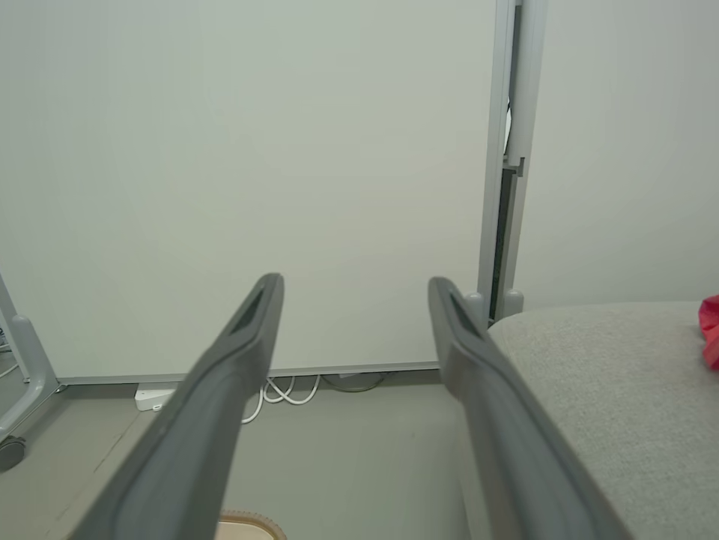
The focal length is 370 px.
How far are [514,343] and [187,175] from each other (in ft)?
1.920

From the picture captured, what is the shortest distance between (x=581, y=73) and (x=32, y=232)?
1018mm

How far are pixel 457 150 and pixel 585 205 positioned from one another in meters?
0.264

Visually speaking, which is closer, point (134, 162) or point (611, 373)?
point (611, 373)

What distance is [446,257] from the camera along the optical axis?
0.703m

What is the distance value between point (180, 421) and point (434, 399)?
810 mm

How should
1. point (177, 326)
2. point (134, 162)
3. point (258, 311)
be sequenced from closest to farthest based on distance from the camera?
point (258, 311)
point (134, 162)
point (177, 326)

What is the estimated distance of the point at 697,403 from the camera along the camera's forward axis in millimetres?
278

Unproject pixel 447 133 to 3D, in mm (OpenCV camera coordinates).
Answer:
(148, -230, 616)

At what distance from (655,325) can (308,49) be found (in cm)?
59.7

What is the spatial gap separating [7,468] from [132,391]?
0.260 meters

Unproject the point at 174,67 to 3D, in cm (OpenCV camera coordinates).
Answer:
(-29.7, -32.3, 57.3)

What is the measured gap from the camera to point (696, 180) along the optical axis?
2.107 feet

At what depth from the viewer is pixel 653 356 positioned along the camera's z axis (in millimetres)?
337

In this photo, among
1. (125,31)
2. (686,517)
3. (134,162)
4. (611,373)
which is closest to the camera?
(686,517)

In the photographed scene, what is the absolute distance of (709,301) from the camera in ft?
1.167

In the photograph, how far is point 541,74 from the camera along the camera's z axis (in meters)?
0.578

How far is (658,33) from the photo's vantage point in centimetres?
55.0

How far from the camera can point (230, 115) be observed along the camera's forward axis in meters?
0.601

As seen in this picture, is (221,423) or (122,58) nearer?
(221,423)

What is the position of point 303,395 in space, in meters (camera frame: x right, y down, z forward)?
(-0.129, 0.288, 0.838)

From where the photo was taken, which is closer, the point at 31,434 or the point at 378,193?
the point at 378,193

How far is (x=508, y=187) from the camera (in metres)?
0.659
